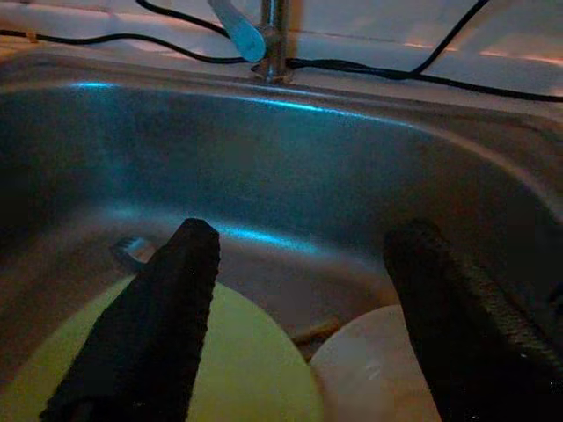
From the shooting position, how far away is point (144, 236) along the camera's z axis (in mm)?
411

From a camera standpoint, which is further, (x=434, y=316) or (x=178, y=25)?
(x=178, y=25)

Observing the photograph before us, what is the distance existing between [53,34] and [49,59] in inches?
3.23

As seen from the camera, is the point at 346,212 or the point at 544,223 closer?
the point at 544,223

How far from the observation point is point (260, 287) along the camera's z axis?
0.37 m

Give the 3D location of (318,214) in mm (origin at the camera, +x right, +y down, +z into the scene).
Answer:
(40, 10, 376)

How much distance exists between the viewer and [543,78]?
0.35 meters

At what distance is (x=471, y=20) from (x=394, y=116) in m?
0.13

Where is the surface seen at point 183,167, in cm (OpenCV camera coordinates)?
(-10.8, -4.2, 38.7)

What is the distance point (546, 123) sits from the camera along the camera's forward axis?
12.20 inches

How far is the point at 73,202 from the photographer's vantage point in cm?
39.4

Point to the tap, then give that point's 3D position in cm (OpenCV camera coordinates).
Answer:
(265,35), at (-1.5, -15.9, 32.7)

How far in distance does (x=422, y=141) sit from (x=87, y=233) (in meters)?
0.37

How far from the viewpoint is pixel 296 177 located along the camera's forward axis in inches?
14.31

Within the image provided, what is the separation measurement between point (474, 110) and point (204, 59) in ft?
0.95

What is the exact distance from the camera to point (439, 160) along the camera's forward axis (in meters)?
0.30

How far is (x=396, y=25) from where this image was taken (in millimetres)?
360
